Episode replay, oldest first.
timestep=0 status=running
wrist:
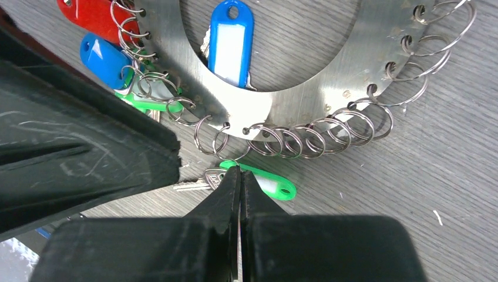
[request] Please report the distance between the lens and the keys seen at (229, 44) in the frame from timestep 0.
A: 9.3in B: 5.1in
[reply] B
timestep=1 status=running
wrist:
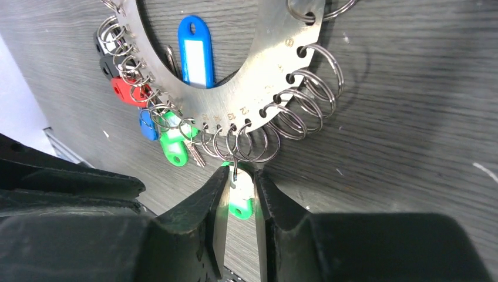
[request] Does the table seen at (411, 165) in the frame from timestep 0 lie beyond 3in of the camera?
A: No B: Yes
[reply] B
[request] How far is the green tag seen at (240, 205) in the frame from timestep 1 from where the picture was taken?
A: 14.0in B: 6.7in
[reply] B
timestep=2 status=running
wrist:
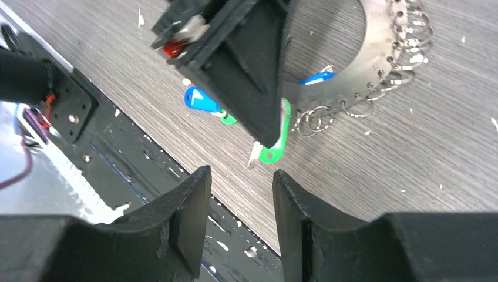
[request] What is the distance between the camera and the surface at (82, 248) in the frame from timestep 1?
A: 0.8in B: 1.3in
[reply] B
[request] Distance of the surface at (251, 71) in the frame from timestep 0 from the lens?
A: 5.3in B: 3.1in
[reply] A
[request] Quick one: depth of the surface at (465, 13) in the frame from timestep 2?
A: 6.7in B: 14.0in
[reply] A
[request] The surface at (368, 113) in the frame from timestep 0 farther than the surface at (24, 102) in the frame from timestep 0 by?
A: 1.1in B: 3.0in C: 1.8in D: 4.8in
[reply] C
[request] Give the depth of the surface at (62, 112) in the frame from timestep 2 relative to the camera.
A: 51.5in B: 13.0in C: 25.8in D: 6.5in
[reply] B
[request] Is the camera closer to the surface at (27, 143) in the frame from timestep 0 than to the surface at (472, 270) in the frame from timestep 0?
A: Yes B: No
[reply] A
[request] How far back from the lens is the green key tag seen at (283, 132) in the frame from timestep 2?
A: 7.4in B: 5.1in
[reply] A
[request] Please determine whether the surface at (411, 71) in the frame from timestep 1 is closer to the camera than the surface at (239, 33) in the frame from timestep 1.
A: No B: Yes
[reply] B
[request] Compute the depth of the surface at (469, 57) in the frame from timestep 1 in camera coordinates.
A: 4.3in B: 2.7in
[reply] B
